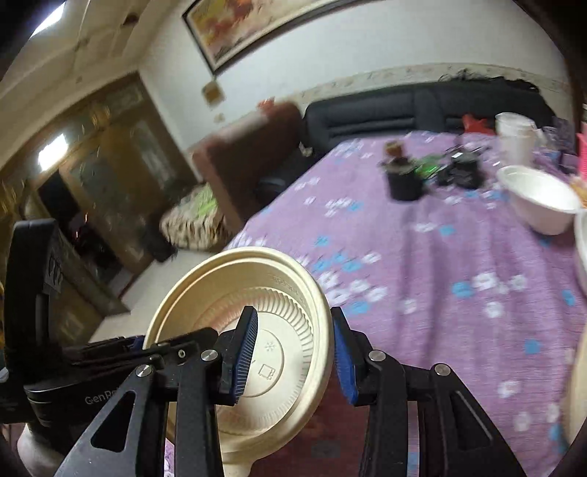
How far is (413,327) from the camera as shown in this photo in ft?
0.589

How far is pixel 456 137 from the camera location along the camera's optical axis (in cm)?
40.0

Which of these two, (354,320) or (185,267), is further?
(185,267)

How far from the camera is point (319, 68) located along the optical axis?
1.276 metres

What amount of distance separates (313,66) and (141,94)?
100.69 inches

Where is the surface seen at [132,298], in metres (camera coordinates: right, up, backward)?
(-1.874, -0.542, -2.170)

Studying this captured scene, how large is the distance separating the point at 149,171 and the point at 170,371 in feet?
10.776

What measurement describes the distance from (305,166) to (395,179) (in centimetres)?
116.4

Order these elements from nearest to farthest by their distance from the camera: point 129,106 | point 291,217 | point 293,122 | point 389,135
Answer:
1. point 291,217
2. point 389,135
3. point 293,122
4. point 129,106

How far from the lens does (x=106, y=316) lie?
2.070m

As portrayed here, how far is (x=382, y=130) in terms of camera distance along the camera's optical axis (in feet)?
3.822

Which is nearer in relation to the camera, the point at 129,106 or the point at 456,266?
the point at 456,266

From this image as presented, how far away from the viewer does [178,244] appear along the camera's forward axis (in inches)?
91.90

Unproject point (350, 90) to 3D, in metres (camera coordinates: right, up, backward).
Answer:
(0.448, 1.205, -1.311)

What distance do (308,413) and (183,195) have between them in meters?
3.412

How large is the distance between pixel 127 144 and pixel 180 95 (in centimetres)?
94.6

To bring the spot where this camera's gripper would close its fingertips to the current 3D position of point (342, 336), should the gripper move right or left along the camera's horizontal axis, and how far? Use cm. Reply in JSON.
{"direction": "right", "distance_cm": 2.2}

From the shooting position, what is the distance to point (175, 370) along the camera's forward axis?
6.8 centimetres

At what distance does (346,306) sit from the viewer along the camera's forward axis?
0.756ft

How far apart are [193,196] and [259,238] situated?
239.1cm

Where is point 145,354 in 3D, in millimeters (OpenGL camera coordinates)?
(-79, -55, -94)

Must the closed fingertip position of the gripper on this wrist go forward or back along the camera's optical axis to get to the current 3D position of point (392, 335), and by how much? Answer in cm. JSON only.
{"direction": "forward", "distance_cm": 5.5}

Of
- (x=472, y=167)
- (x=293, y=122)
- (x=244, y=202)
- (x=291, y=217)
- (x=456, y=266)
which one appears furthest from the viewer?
(x=293, y=122)

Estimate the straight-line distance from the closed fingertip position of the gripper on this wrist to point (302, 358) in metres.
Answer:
0.031

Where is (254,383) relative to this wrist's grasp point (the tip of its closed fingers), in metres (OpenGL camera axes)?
(-0.025, -0.052, -0.003)

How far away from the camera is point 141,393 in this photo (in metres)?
0.052

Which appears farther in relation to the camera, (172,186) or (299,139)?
(172,186)
